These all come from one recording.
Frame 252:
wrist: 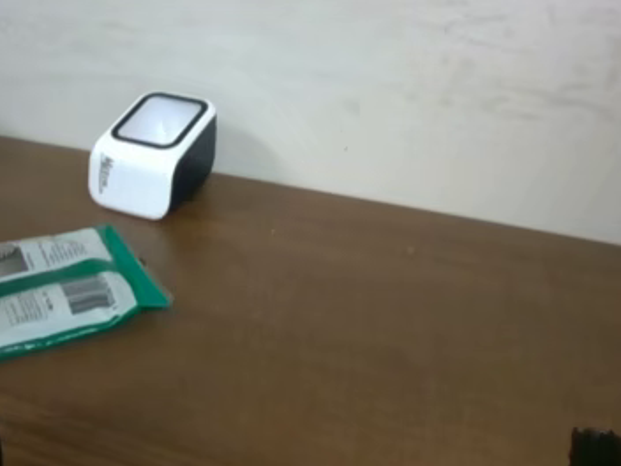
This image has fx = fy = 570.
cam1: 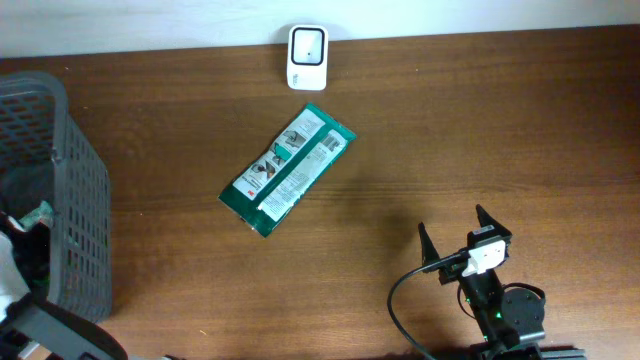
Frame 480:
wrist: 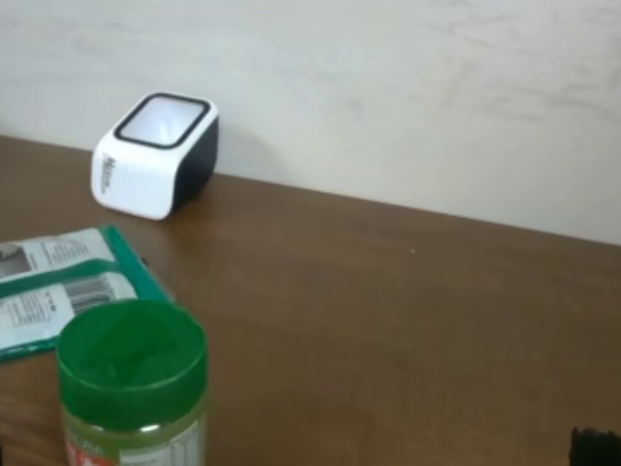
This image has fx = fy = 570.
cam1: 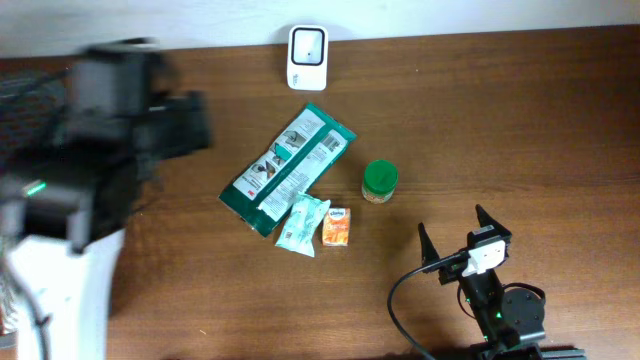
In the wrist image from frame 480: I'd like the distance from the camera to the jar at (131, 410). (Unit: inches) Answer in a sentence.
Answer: That's 9.1 in.
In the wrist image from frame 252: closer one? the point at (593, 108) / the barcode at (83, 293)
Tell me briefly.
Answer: Looks like the barcode at (83, 293).
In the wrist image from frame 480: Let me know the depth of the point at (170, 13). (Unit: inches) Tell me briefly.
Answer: Maybe 23.3 in.
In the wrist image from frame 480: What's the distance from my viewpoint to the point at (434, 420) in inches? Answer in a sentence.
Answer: It's roughly 13.6 in from the lens.
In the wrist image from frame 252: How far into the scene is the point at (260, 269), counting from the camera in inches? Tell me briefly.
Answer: Maybe 18.8 in.
